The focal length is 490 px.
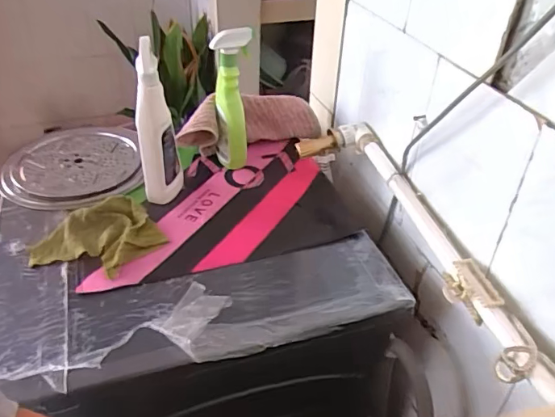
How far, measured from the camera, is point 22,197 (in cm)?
79.9

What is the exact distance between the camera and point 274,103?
36.49 inches

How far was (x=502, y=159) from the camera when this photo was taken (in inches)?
23.13

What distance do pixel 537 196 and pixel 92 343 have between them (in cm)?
54.2

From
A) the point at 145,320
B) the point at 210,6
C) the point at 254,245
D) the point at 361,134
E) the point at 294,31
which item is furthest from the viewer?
the point at 294,31

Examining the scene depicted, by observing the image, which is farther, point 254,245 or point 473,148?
point 254,245

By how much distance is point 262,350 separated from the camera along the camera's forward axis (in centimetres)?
60.5

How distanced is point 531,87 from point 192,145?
0.551 meters

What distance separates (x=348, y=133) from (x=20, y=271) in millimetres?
549

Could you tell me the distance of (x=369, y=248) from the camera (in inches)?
29.31

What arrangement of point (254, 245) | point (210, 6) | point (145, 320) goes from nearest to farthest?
point (145, 320)
point (254, 245)
point (210, 6)

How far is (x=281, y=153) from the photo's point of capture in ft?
3.065

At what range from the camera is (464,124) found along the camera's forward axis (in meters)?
0.622

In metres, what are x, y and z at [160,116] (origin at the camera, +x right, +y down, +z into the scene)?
(-0.175, -0.138, 0.737)

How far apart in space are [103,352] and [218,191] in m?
0.342

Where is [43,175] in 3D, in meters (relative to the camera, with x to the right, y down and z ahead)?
(-0.404, -0.056, 0.844)

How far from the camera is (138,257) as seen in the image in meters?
0.715

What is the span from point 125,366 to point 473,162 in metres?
0.502

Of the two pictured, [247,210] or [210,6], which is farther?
[210,6]

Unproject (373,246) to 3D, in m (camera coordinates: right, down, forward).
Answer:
(0.147, 0.058, 0.745)

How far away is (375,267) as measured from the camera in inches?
28.30

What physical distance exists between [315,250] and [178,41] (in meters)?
1.213

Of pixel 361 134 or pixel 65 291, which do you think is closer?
pixel 65 291
